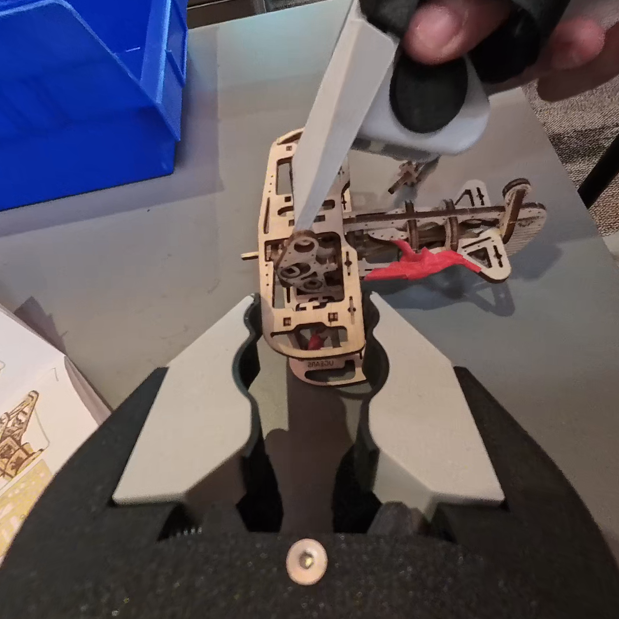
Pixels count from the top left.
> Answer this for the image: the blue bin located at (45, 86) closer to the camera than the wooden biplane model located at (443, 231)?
no
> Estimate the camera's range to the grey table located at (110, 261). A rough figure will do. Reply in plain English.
In this image, the depth of the grey table located at (110, 261) is roughly 22 cm.
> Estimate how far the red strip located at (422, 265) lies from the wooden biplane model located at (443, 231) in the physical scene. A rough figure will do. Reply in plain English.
The real-world distance between the wooden biplane model located at (443, 231) and the red strip located at (422, 265) is approximately 2 cm.
